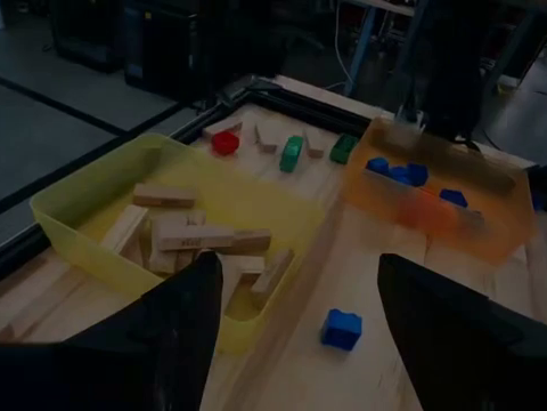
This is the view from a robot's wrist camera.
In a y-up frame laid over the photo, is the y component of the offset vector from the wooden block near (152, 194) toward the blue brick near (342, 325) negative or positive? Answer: Negative.
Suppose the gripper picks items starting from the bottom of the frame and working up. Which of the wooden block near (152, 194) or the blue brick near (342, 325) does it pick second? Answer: The wooden block.
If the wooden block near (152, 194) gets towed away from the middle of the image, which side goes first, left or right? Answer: Left.
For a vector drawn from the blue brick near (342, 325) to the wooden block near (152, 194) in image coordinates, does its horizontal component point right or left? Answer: Left.
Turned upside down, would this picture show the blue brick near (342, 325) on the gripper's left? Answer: Yes.
